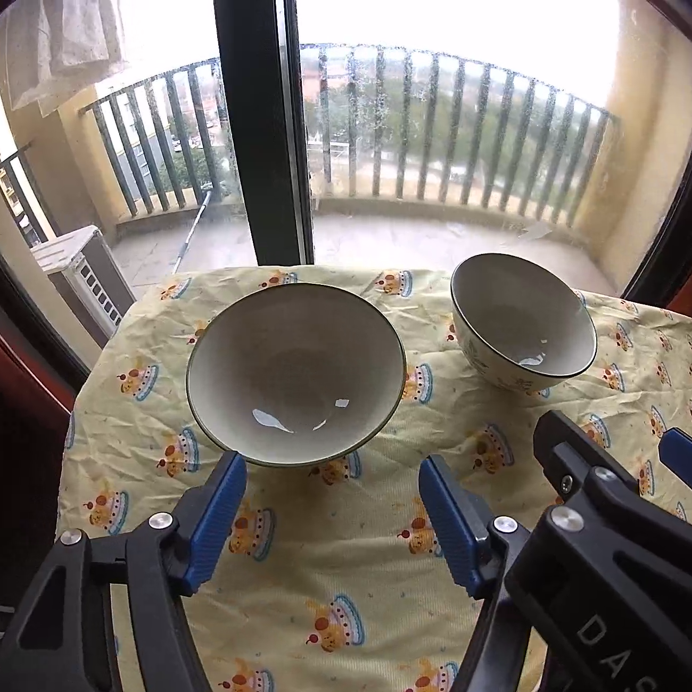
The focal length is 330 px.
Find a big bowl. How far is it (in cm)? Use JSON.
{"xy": [295, 376], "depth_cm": 22.7}
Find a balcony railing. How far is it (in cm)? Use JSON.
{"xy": [485, 136], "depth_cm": 33.8}
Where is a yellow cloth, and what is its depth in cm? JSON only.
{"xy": [331, 590], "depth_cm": 17.1}
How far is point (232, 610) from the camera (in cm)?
16.2
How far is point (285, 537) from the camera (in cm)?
19.0
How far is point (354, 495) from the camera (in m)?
0.207
